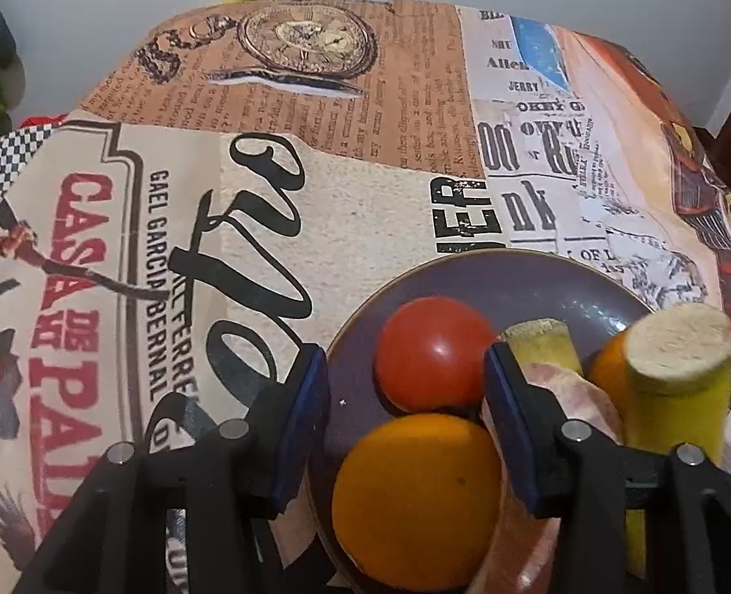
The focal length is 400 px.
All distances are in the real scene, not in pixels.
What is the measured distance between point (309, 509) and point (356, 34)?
376 millimetres

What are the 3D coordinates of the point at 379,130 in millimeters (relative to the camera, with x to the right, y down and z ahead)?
(9, -123, 278)

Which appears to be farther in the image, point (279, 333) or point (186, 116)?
point (186, 116)

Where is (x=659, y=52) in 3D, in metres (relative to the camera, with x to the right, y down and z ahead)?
(1.166, -0.956, 1.051)

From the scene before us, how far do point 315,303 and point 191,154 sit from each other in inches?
5.23

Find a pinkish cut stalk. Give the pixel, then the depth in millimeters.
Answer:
(515, 580), 84 millimeters

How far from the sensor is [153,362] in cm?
17.0

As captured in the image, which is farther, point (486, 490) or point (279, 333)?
point (279, 333)

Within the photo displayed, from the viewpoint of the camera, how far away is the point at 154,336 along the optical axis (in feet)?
0.581

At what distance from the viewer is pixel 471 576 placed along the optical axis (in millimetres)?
95

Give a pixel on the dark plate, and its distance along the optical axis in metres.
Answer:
(537, 281), 0.188 metres

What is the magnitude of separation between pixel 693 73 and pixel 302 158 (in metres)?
1.952

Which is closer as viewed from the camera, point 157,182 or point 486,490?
point 486,490

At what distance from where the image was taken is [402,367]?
0.437 ft

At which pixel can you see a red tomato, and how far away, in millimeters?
(433, 353), 130 millimeters

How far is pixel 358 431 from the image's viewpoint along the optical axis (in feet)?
0.487

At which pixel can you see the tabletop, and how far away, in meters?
[277,236], 0.211 meters

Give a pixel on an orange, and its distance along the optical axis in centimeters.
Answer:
(417, 503), 10.3 centimeters

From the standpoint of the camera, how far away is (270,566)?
0.408ft

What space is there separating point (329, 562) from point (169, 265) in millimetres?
162

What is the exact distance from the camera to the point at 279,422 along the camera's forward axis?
87mm

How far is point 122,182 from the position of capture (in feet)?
0.705
